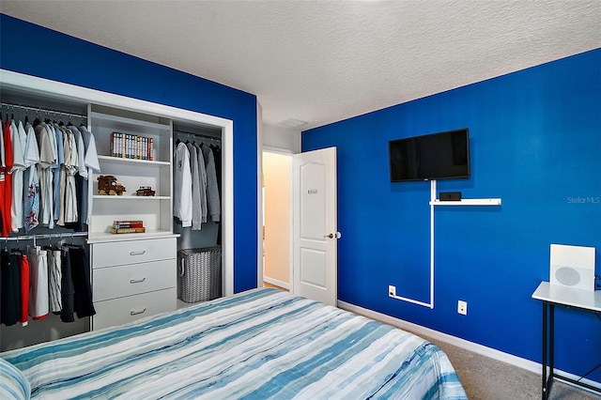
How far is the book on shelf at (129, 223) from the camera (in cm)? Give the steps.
Edge pixels: (113, 224), (143, 223)
Actual size ≈ 27.4 cm
Apparent size = √((143 - 113)² + (224 - 223)²) = 30 px
Focal length ≈ 280 px
Depth = focal length × actual size / apparent size = 280 × 27.4 / 30 = 255.7 cm
